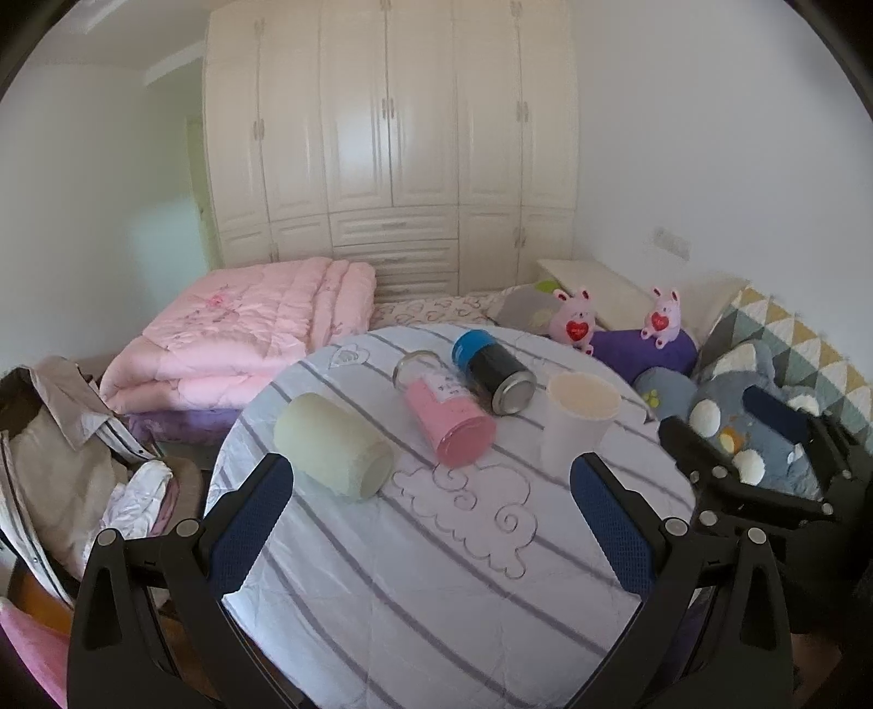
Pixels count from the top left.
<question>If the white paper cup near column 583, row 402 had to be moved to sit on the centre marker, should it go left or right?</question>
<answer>left</answer>
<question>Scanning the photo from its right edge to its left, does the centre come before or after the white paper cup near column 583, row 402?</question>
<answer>after</answer>
